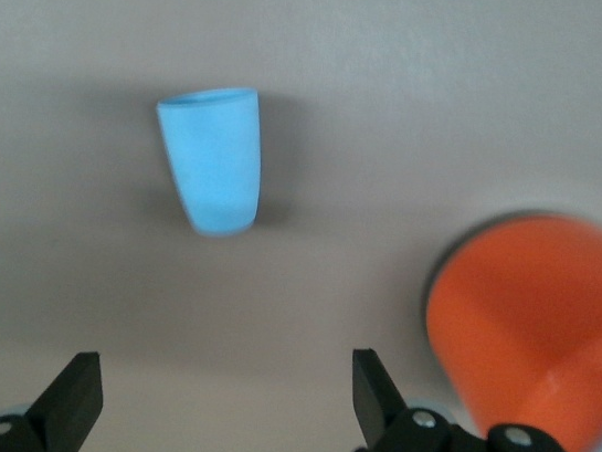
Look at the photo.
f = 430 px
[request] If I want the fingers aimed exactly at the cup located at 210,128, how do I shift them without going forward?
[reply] Left by 1.9 centimeters and up by 9.4 centimeters
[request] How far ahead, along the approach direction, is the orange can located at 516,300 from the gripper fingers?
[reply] Approx. 11.4 centimeters
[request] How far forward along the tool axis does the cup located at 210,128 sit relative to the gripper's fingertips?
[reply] Approx. 14.6 centimeters
